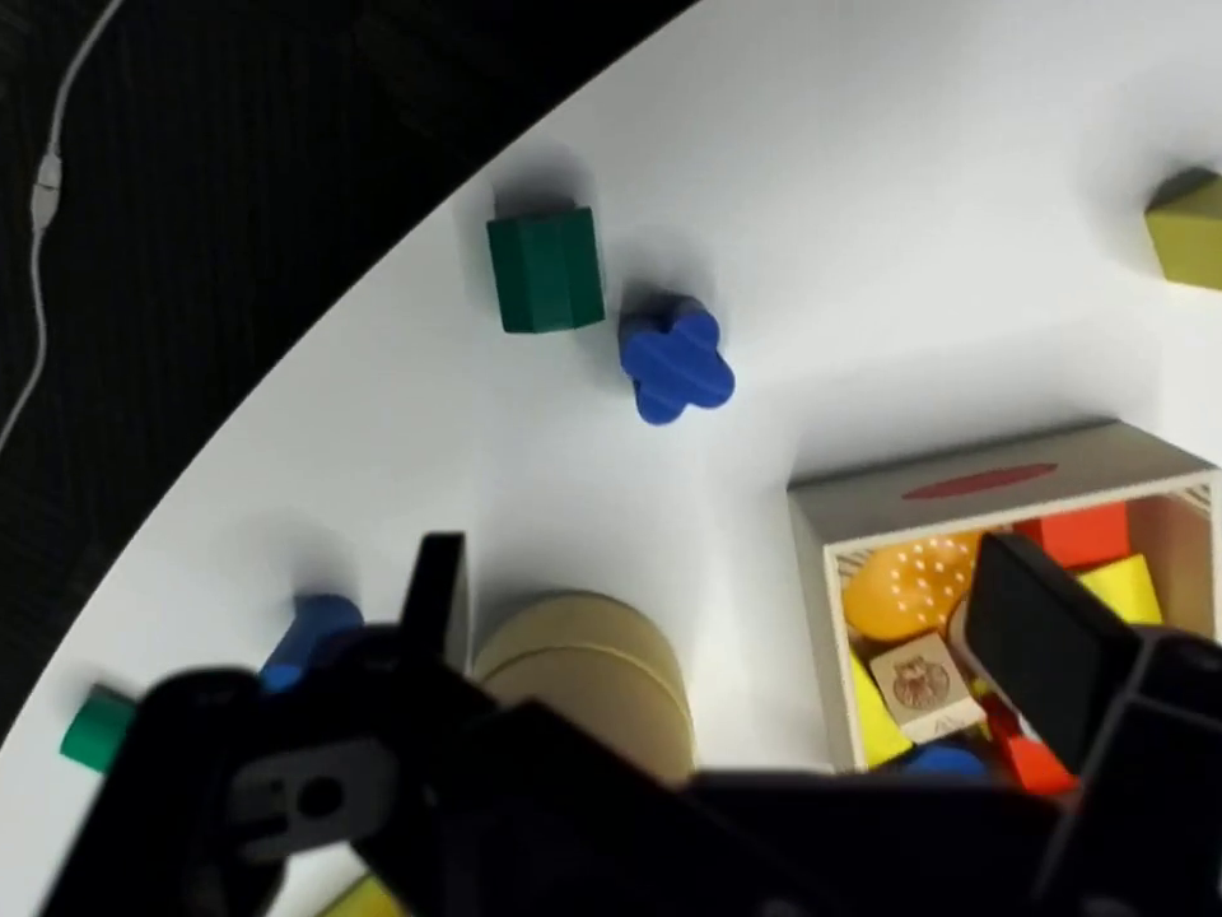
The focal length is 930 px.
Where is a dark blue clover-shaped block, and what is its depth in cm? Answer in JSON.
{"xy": [677, 371], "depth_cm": 33.4}
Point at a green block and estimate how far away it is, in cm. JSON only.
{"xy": [541, 246], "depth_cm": 31.5}
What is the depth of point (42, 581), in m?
1.220
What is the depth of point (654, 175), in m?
0.346
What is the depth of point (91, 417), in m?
1.137
